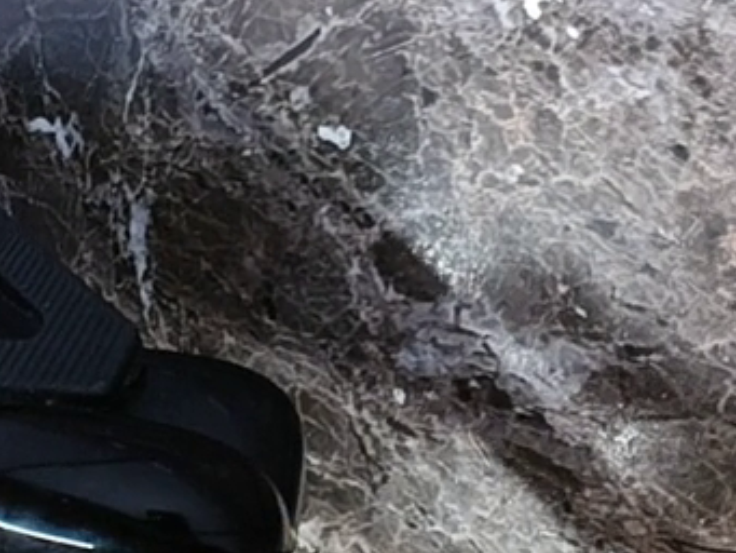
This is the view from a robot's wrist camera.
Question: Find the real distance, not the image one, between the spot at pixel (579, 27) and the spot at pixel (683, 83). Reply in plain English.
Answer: My estimate is 0.019 meters.

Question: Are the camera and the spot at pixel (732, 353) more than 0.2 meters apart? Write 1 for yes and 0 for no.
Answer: 0

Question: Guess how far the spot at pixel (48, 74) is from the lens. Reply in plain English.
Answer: Roughly 0.194 meters from the viewpoint.

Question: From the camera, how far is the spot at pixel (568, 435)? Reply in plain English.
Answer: About 0.123 meters from the camera.

